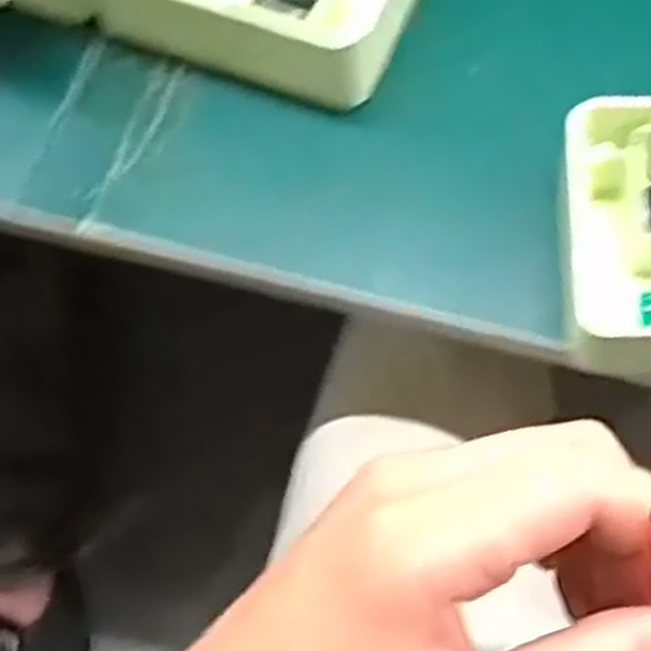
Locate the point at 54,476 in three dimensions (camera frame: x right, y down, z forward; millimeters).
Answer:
(-276, 157, 1006)

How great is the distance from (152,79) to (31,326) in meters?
0.467

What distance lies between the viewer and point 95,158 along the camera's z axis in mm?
458

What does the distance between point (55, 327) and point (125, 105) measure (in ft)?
1.536

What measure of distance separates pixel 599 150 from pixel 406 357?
6.83 inches

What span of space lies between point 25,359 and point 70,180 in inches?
18.88

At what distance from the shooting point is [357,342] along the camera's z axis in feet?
1.700

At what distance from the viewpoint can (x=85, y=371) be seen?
94.3cm

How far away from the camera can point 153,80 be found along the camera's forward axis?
46.8cm

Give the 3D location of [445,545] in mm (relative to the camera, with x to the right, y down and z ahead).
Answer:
(25, 46, 194)

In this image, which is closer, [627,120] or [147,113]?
[627,120]

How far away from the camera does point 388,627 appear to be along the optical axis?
0.640 ft

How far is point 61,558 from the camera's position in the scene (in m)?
1.051

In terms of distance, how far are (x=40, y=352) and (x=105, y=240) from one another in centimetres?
48.5

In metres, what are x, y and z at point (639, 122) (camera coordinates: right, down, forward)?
(0.131, -0.085, 0.386)

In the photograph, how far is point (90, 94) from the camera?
46.6 centimetres

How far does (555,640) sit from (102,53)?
0.368 meters

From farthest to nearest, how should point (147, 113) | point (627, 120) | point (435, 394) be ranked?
point (435, 394) > point (147, 113) > point (627, 120)

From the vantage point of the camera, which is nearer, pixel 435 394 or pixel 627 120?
pixel 627 120

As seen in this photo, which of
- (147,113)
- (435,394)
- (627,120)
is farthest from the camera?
(435,394)

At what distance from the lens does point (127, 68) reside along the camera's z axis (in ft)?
1.538

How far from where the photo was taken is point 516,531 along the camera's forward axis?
0.195m
